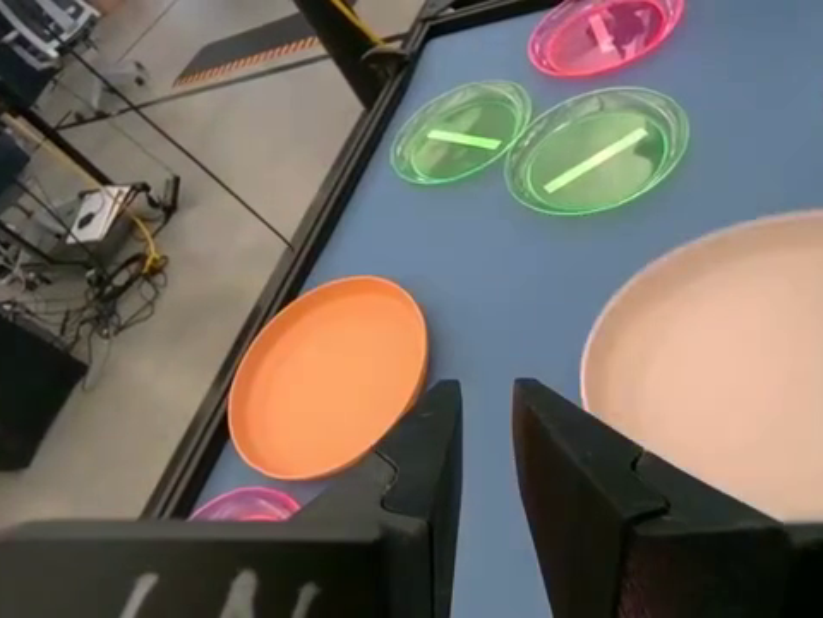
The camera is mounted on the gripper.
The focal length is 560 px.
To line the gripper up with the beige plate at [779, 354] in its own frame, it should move 189 millimeters right and 74 millimeters down.
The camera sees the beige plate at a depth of 317 millimeters.
